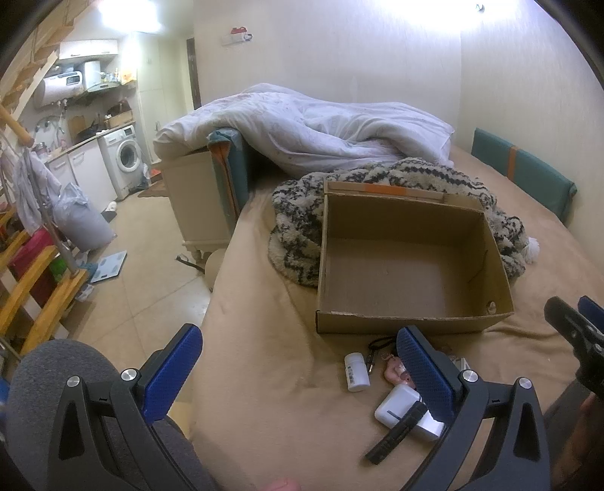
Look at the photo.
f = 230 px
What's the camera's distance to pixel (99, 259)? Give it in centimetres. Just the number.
123.7
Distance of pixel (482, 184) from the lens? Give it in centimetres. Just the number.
51.4
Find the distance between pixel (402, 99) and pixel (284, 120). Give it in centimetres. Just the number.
145.0
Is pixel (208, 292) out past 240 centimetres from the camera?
nope
